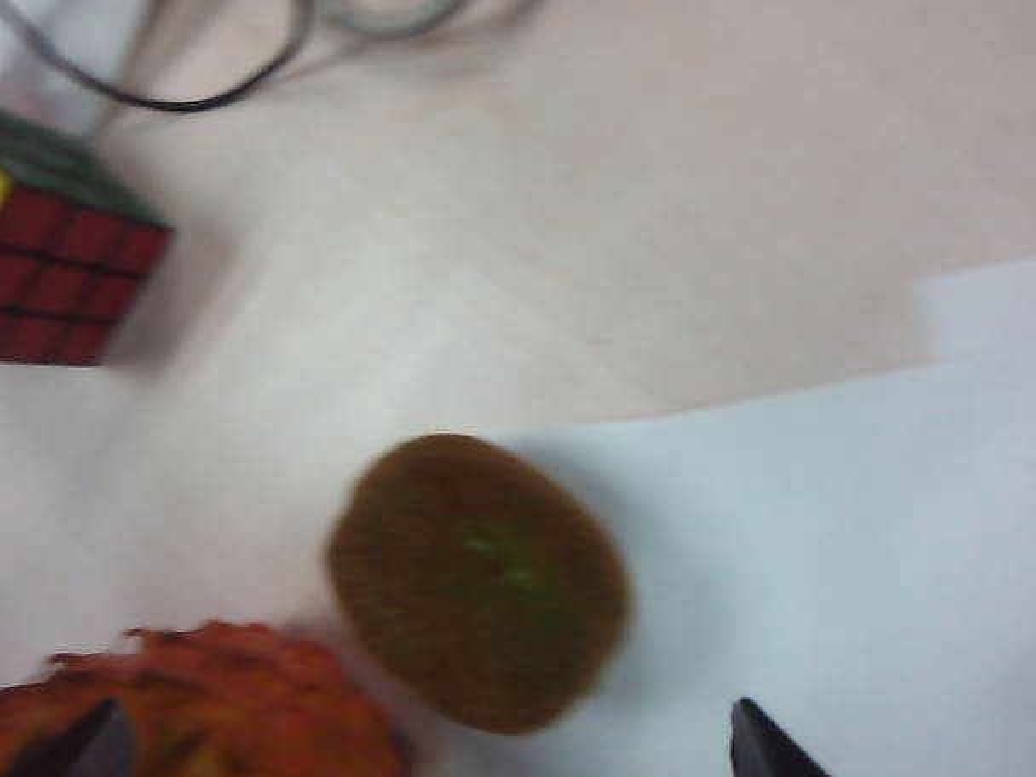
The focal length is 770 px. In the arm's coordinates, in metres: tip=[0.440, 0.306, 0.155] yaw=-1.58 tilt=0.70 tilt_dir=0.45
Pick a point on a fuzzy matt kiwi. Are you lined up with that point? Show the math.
Fuzzy matt kiwi: at (481, 580)
Spot straight below the gripper: (573, 612)
Offset right in the image ≈ -0.018 m
Offset up in the image ≈ 0.006 m
Image right, in the arm's axes = (cos(yaw), sin(yaw)) = (cos(-1.58), sin(-1.58)) = (-0.009, -1.000)
Image up, in the arm's axes = (-sin(yaw), cos(yaw)) = (1.000, -0.009)
Move = offset right × image right + offset up × image up = -0.018 × (-0.009, -1.000) + 0.006 × (1.000, -0.009) = (0.006, 0.018) m
Goal = tip + move = (0.440, 0.306) + (0.006, 0.018) = (0.446, 0.324) m
Length of the move = √(0.006² + 0.018²) = 0.019 m
Lined up (within 0.02 m)? 0.019 < 0.02, so yes
